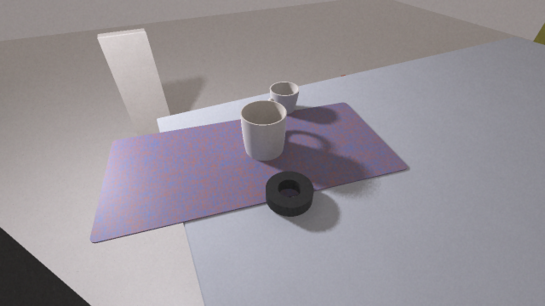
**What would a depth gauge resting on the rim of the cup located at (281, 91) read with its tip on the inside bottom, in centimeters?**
3.9

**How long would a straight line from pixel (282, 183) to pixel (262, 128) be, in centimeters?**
8.3

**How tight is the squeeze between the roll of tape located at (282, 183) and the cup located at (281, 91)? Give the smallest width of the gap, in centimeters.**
17.2

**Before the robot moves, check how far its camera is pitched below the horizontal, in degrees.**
41

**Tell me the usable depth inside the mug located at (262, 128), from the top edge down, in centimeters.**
6.8

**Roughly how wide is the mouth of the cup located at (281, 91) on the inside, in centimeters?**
5.3

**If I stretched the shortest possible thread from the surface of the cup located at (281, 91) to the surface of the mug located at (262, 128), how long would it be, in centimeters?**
2.9

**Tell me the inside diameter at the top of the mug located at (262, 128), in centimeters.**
6.7

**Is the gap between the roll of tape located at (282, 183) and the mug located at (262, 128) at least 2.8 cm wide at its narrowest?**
Yes

